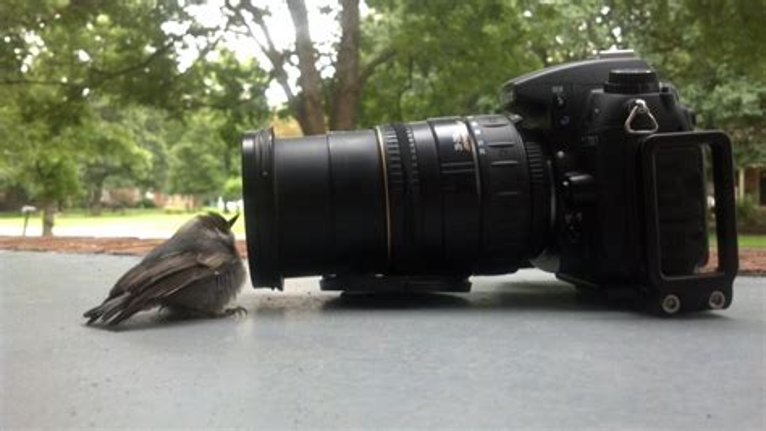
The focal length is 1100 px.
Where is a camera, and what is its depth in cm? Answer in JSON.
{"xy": [505, 192], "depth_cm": 59.9}
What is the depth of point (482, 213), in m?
0.600
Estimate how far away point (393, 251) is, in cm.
60.7
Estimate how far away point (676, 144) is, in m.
0.562
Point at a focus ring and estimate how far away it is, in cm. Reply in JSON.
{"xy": [501, 192], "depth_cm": 59.9}
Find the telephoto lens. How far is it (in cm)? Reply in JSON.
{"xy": [395, 205], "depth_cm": 59.8}
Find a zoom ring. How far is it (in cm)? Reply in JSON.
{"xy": [401, 192], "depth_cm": 59.8}
